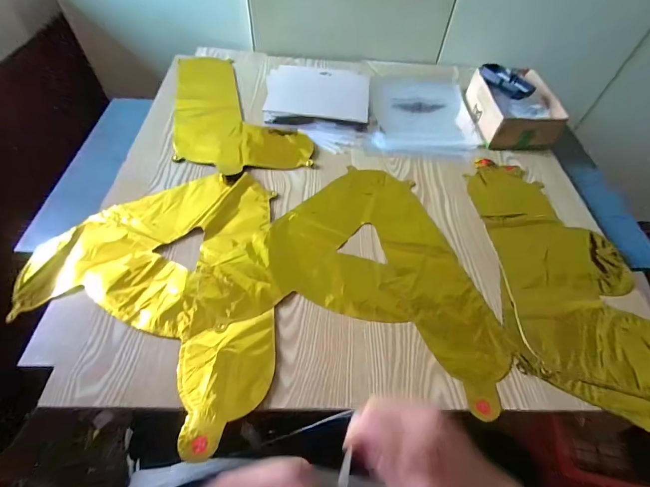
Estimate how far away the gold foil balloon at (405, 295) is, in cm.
48.9
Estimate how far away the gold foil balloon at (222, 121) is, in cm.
68.6
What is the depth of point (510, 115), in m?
0.651
